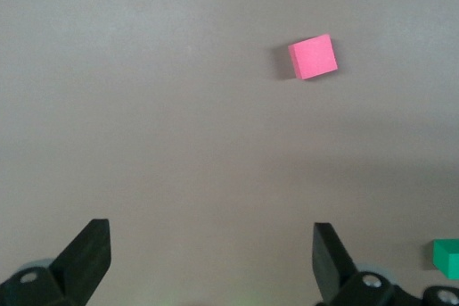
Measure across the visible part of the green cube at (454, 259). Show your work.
Real size ≈ 7.0 cm
Opposite edges: (454, 239), (454, 279)
Size in the image = 279 - 239 = 40 px
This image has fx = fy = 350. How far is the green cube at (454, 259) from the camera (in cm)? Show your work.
Depth = focal length · real size / size in the image = 350 · 7.0 / 40 = 61.2 cm
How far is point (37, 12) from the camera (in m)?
0.616
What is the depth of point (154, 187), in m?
0.655
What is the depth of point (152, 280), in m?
0.683
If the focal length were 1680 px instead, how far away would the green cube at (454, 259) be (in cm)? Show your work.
Depth = focal length · real size / size in the image = 1680 · 7.0 / 40 = 294.0 cm
